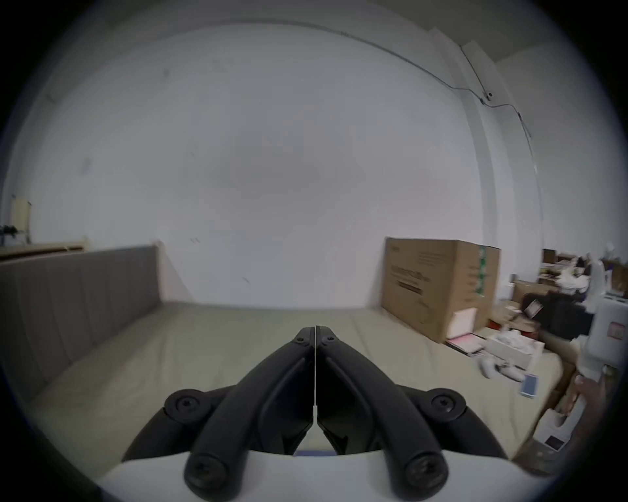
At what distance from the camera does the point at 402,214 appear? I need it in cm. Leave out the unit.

128.6

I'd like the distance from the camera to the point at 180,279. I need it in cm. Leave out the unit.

98.2

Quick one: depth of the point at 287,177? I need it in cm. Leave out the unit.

109.1

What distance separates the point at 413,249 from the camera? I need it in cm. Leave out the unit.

98.2

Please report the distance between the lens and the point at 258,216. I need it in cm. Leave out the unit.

107.2

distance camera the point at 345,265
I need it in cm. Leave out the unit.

121.3

